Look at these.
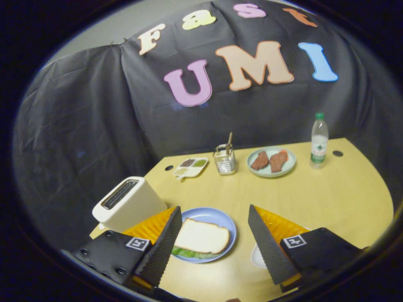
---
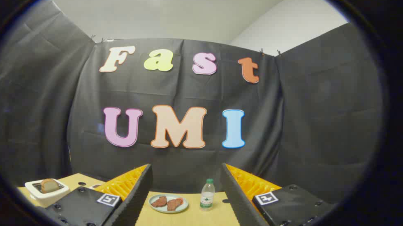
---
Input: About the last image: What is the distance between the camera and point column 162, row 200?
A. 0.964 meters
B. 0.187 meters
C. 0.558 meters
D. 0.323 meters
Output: C. 0.558 meters
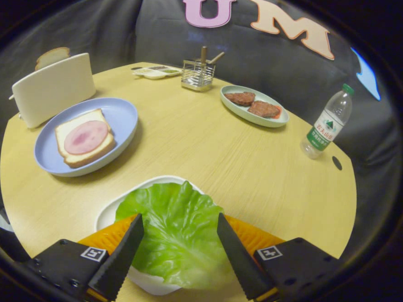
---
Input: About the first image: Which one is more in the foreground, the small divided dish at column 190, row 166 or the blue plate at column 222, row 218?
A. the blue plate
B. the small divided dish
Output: A. the blue plate
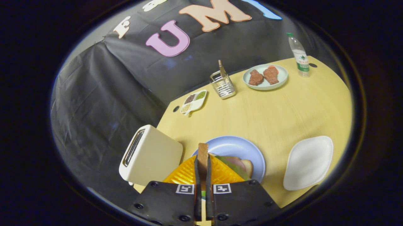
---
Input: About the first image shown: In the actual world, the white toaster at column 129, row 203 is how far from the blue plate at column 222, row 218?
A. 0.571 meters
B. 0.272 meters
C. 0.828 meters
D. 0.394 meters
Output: B. 0.272 meters
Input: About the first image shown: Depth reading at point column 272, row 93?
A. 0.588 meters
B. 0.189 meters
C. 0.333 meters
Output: A. 0.588 meters
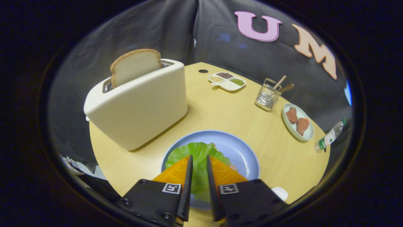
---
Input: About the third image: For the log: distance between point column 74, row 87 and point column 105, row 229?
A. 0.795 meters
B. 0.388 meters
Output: B. 0.388 meters
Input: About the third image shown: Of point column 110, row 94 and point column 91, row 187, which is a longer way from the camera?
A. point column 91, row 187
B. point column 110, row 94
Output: B. point column 110, row 94
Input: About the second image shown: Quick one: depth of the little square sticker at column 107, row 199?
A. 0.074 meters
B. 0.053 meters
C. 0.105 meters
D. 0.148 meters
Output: B. 0.053 meters
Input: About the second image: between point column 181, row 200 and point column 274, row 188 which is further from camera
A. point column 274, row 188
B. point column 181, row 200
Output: B. point column 181, row 200
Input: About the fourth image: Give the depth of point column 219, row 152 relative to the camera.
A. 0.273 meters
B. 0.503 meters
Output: A. 0.273 meters
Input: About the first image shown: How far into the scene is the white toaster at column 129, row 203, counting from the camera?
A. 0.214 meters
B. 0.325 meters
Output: B. 0.325 meters
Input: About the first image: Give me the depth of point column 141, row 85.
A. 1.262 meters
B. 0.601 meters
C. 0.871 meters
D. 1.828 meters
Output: C. 0.871 meters
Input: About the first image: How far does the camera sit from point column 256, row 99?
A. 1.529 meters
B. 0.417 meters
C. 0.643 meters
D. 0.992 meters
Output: C. 0.643 meters
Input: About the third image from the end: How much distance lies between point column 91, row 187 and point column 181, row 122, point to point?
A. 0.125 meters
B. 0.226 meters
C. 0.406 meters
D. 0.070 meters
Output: B. 0.226 meters
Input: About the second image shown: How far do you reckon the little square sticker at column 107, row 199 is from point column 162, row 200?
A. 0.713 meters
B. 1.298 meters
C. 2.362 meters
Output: A. 0.713 meters
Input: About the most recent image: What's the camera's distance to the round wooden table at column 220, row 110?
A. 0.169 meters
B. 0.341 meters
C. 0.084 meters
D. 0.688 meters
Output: B. 0.341 meters
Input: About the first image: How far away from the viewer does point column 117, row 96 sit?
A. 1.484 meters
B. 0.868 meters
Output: B. 0.868 meters
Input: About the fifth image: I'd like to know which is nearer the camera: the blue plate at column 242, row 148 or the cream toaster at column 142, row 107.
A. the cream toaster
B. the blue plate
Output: A. the cream toaster
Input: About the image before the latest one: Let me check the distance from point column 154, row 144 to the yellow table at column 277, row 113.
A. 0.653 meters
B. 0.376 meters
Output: B. 0.376 meters
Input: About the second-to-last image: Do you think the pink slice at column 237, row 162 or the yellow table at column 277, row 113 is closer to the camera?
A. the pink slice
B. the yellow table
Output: A. the pink slice
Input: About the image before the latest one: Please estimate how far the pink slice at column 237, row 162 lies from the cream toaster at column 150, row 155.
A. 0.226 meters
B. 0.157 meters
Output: A. 0.226 meters
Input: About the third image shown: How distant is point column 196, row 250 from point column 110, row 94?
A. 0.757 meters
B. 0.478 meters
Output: B. 0.478 meters
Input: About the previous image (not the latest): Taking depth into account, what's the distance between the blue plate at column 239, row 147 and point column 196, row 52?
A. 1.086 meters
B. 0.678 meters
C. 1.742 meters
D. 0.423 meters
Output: B. 0.678 meters
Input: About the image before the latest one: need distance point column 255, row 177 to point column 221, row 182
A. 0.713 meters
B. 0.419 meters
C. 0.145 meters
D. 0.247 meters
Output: C. 0.145 meters
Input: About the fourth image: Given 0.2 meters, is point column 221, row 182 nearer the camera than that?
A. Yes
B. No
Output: A. Yes
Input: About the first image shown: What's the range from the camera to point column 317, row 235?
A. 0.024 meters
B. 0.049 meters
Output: B. 0.049 meters
